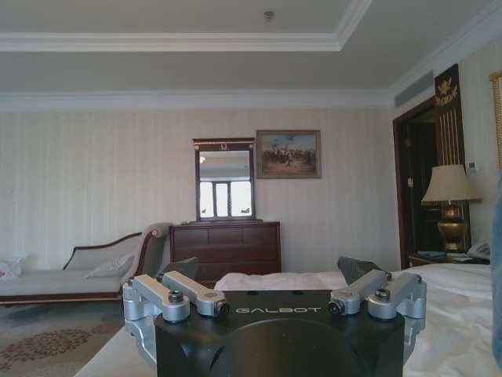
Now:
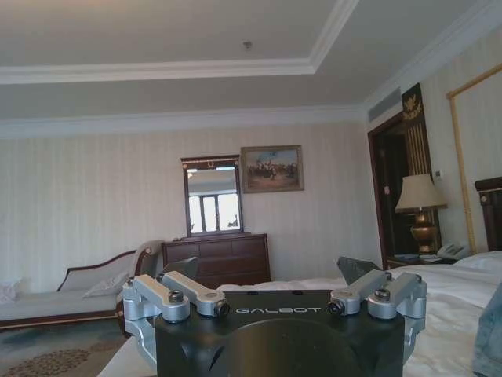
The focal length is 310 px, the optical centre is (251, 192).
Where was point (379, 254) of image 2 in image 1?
[398, 250]
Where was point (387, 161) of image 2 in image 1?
[413, 151]
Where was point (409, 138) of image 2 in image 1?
[441, 126]
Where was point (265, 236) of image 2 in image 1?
[277, 224]
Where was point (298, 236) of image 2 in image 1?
[312, 227]
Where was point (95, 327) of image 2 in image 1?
[99, 308]
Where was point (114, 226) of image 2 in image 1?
[122, 206]
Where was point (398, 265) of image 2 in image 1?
[421, 262]
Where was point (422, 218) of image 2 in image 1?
[451, 213]
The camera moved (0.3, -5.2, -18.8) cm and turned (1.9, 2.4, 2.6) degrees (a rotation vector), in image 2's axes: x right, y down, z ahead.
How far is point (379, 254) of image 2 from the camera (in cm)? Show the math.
Match in image 1: (398, 250)
Lens distortion: small
Without the rotation = (398, 250) rotated by (-1.9, -2.4, -2.6) degrees = (386, 253)
Disparity in x = 386 - 379 = 7 px, too small to triangulate
Estimated depth: about 404.8 cm
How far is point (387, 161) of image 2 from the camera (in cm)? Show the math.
Match in image 1: (413, 151)
Lens distortion: small
Without the rotation = (413, 151) rotated by (-1.9, -2.4, -2.6) degrees = (394, 155)
Disparity in x = 394 - 387 = 7 px, too small to triangulate
Estimated depth: about 397.4 cm
